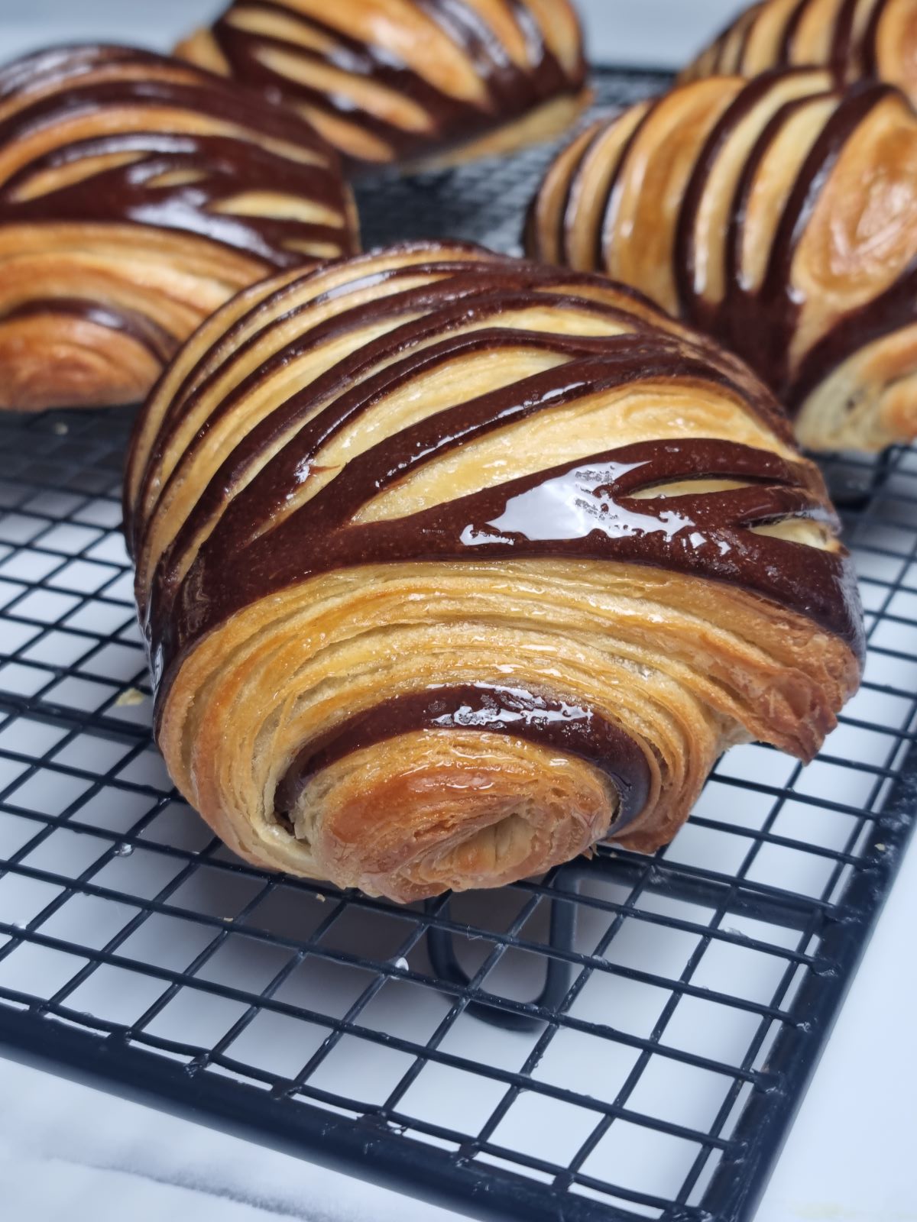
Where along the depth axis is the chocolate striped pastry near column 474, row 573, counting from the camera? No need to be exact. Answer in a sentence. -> The picture puts the chocolate striped pastry near column 474, row 573 at a depth of 0.29 m.
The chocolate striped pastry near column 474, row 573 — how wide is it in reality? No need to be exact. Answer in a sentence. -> Edge to edge, the chocolate striped pastry near column 474, row 573 spans 0.10 m.
